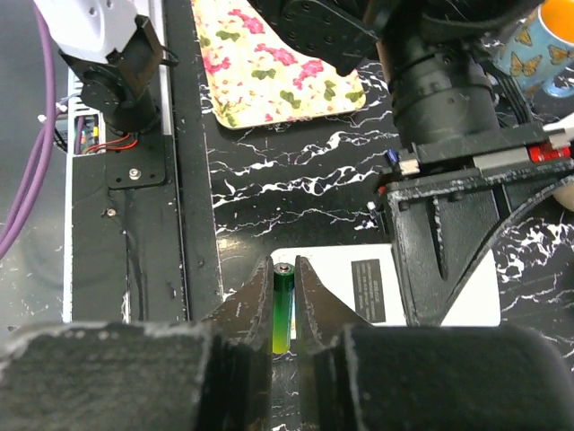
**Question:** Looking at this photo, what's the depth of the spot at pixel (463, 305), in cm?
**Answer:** About 20.1 cm from the camera.

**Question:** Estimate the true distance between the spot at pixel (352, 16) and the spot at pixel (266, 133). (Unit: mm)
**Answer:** Close to 297 mm.

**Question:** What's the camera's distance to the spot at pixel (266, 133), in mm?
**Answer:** It's roughly 482 mm from the lens.

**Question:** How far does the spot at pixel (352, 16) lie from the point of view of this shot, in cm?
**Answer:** I'd say 19.2 cm.

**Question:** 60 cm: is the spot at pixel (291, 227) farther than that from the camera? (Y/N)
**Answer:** N

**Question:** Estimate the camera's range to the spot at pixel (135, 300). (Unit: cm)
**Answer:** That's 39.2 cm.

